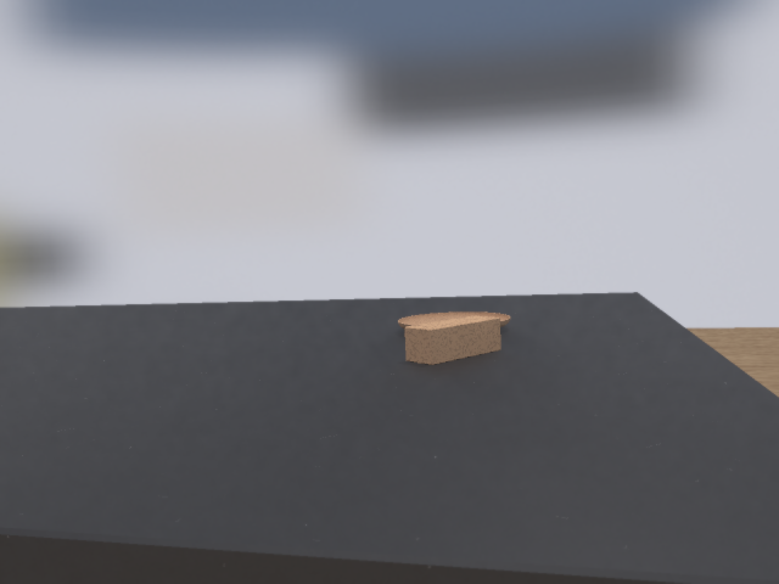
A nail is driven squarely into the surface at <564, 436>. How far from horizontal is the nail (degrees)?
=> 90
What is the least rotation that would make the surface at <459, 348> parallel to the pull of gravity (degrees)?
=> 0
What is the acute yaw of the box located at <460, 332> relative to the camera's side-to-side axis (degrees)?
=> 40
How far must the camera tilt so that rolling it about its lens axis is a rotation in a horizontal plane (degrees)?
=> 85
